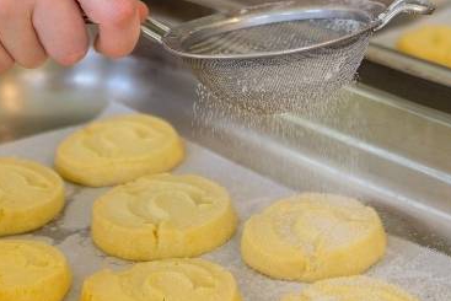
- Give me the range from the camera to the fine mesh sieve at (280, 48).
- roughly 650 mm
